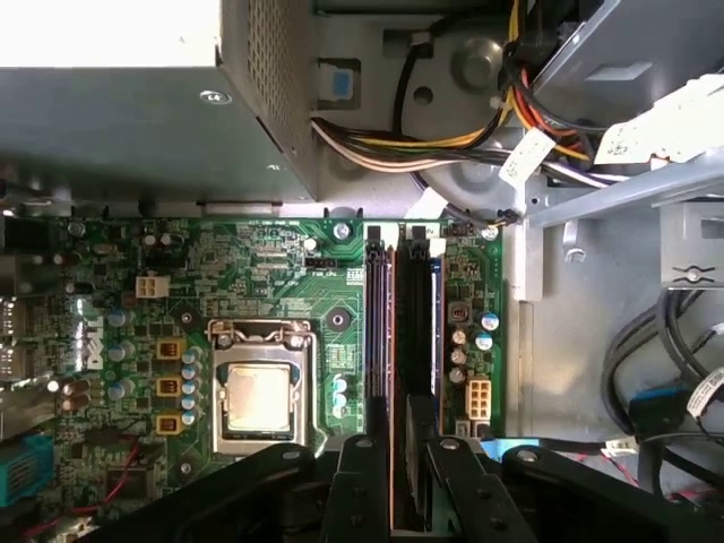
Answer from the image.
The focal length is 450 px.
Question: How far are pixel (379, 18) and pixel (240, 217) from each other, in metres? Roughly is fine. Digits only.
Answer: 0.12

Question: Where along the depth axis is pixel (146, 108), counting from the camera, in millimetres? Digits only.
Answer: 97

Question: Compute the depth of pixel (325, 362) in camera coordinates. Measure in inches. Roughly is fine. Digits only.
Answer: 9

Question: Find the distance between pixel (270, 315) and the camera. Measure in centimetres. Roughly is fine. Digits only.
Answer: 22

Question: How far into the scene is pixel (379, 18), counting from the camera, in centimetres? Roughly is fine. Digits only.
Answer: 23

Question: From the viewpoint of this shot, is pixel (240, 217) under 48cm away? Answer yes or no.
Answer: yes

